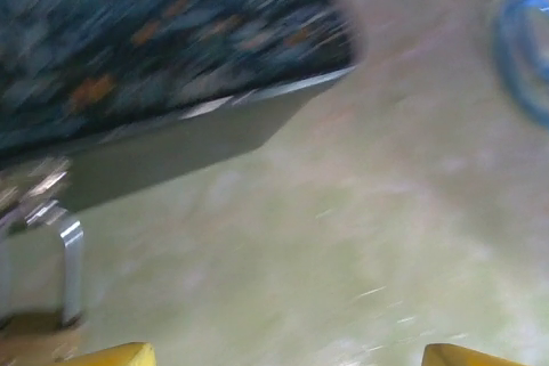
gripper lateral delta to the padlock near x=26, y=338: 8.9 centimeters to the left
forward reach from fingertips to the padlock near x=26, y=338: 3.8 centimeters
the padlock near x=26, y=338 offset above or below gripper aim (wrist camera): 4.2 centimeters down
